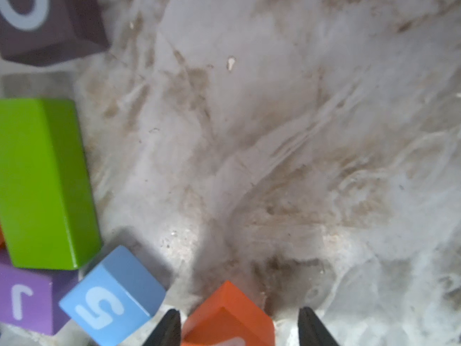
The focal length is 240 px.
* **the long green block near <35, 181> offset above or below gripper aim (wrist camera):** up: 52 mm
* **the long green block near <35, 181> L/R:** left
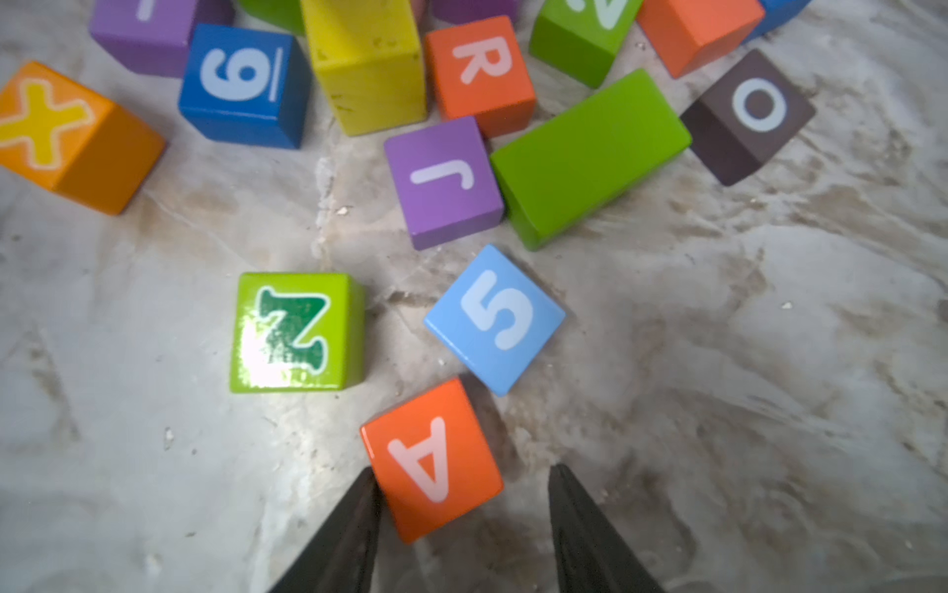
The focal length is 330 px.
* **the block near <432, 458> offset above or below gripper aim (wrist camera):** up: 14 mm
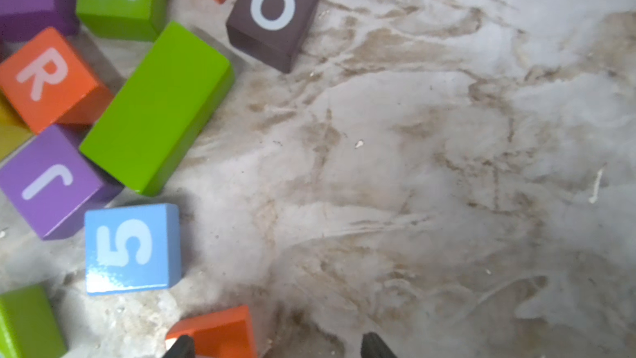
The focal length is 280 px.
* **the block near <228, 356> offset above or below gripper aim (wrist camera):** down: 4 mm
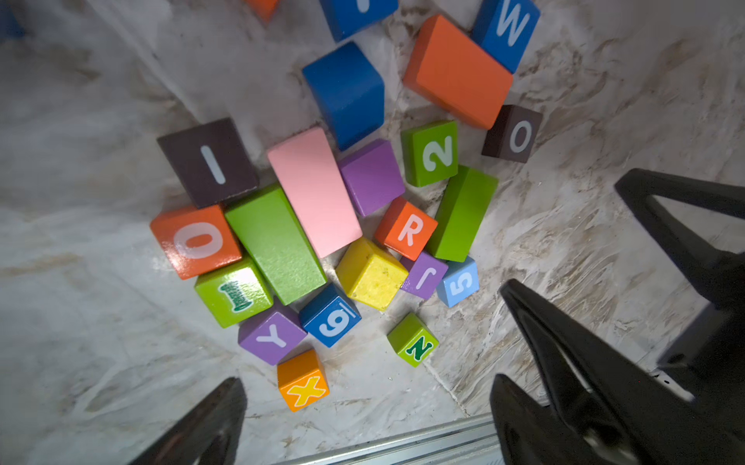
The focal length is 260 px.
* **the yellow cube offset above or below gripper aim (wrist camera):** up: 5 mm
